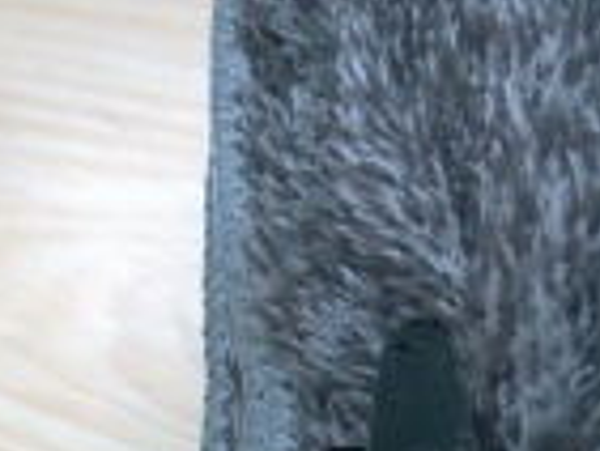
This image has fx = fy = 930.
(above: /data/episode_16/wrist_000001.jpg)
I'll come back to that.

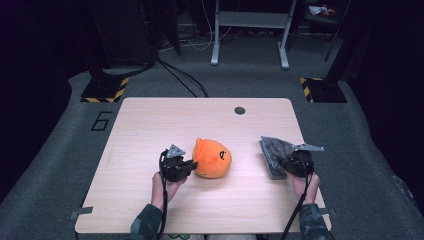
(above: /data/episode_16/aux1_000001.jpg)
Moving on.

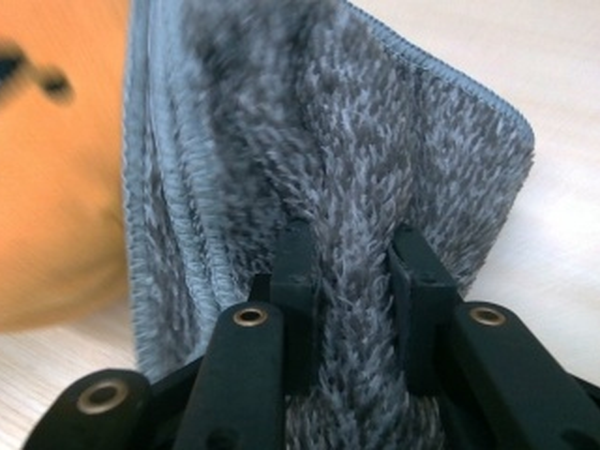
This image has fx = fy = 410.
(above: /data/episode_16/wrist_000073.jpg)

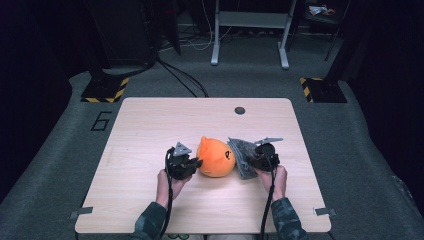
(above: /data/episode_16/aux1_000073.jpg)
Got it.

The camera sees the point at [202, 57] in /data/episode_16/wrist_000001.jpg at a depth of 0.234 m.
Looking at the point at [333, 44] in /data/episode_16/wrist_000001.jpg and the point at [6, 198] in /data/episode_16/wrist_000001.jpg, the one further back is the point at [6, 198] in /data/episode_16/wrist_000001.jpg.
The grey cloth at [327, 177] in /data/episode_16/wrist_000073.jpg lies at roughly 0.090 m from the camera.
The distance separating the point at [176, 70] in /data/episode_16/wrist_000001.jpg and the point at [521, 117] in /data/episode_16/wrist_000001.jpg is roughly 0.146 m.
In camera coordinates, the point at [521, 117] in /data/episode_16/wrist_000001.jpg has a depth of 0.099 m.
